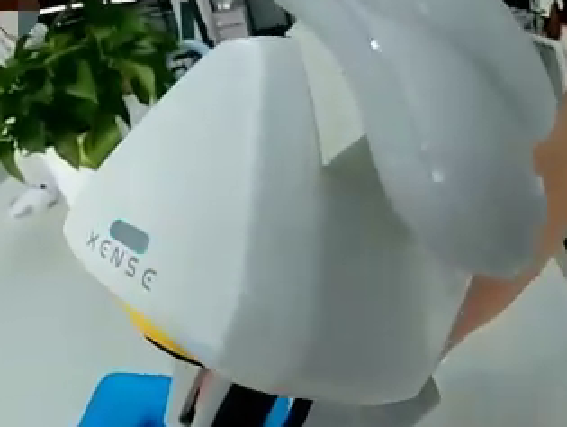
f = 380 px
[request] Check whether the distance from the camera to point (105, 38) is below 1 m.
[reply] Yes.
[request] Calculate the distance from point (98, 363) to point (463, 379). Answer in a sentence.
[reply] Between point (98, 363) and point (463, 379), the distance is 0.304 m.
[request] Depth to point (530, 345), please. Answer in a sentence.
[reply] The depth at point (530, 345) is 0.250 m.
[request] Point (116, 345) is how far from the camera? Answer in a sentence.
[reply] The camera sees point (116, 345) at a depth of 0.306 m.
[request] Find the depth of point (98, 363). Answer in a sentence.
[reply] In this image, the depth of point (98, 363) is roughly 0.288 m.
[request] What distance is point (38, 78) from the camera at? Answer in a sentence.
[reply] The photo places point (38, 78) at a depth of 0.425 m.
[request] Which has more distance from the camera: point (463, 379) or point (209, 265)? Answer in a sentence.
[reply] Given point (209, 265) and point (463, 379), the farther one from the lens is point (463, 379).
